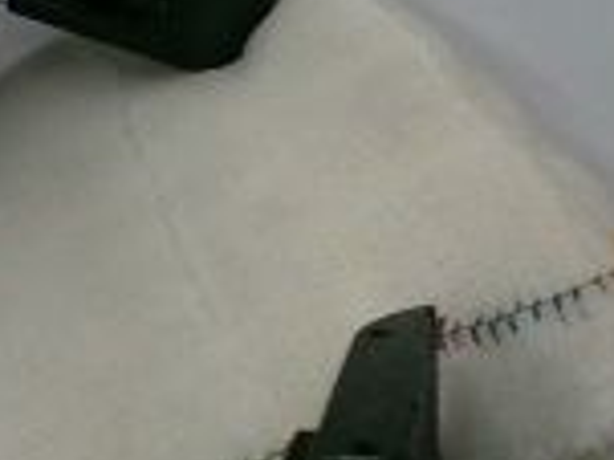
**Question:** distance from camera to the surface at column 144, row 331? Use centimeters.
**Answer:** About 11.6 centimeters

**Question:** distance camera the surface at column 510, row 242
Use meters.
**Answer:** About 0.094 meters

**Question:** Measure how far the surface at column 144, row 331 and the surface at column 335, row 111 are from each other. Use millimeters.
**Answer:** About 45 millimeters

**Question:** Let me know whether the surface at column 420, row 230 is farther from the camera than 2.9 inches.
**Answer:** Yes

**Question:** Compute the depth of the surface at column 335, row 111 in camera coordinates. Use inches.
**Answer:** About 5.5 inches

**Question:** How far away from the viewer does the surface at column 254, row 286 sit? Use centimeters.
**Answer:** About 11.2 centimeters

